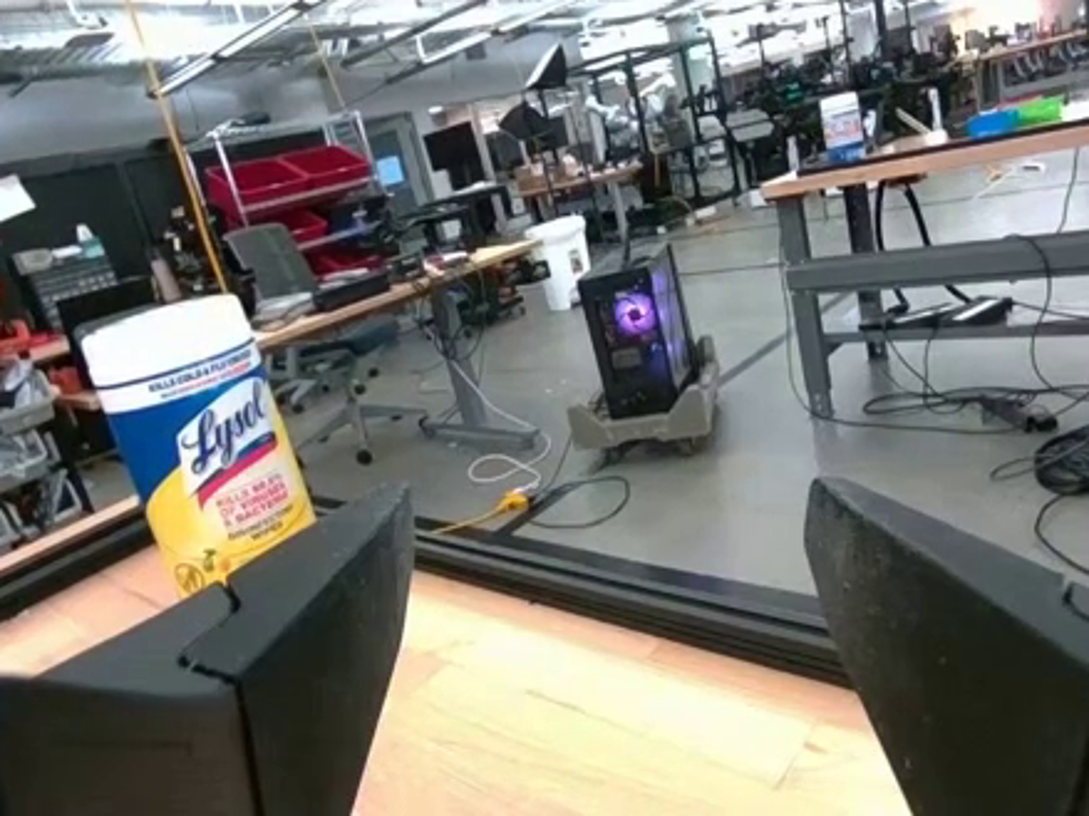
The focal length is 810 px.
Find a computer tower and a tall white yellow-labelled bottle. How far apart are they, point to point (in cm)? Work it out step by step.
Computer tower: at (633, 303), depth ~ 250.7 cm
Tall white yellow-labelled bottle: at (174, 355), depth ~ 50.6 cm
Gap in the image plane ~ 58.0 cm
Depth gap = 250.7 - 50.6 = 200.1 cm
Total distance = sqrt(gap in the image plane**2 + depth gap**2) = sqrt(58.0**2 + 200.1**2) = 208.3 cm
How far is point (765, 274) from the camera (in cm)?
460.5
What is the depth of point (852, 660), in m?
0.094
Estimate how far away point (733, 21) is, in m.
4.839
